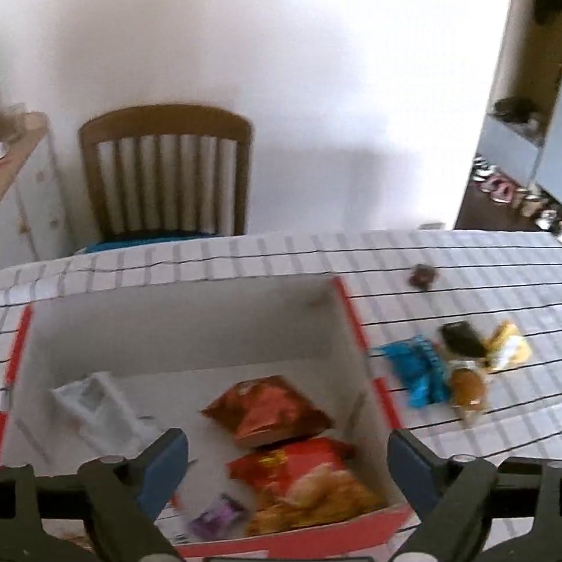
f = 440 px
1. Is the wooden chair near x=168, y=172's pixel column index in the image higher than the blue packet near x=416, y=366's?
no
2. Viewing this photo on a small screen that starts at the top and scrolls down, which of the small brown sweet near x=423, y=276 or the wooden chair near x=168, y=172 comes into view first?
the wooden chair
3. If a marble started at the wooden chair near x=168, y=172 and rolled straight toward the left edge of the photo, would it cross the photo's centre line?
no
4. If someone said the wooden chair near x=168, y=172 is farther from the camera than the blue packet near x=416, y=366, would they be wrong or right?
right
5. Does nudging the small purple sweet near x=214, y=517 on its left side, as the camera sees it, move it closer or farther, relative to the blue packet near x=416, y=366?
closer
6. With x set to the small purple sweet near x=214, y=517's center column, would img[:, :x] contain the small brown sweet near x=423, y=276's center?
no
